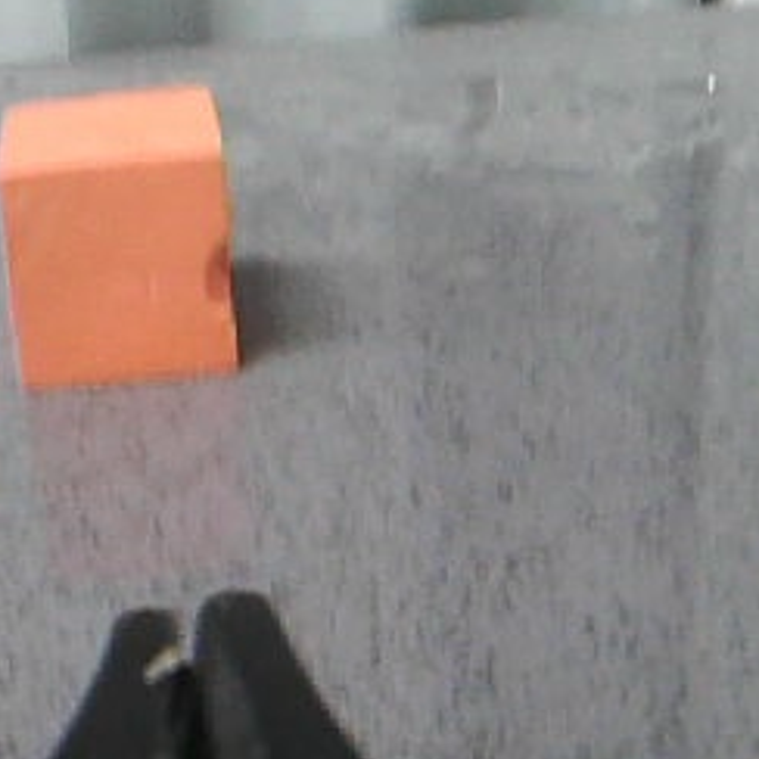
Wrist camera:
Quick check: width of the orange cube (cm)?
about 5.9 cm
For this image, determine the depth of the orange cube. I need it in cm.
about 39.8 cm
